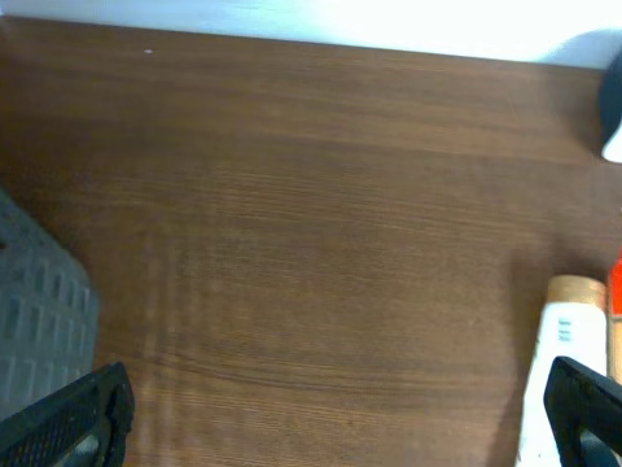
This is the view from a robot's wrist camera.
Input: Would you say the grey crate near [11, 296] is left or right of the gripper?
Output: left
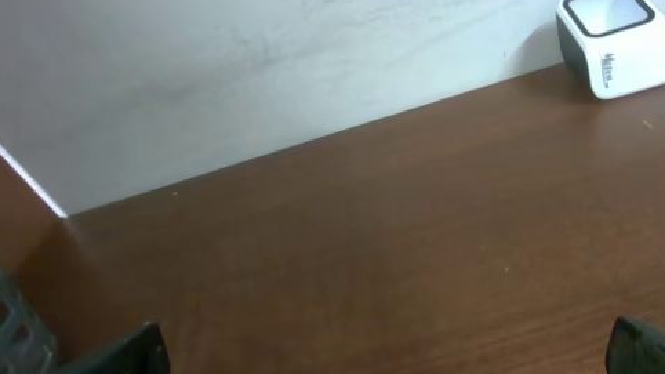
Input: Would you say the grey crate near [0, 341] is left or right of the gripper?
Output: left
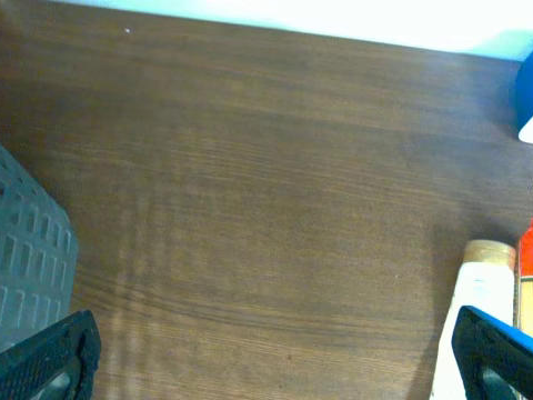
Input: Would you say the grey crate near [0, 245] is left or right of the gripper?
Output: left
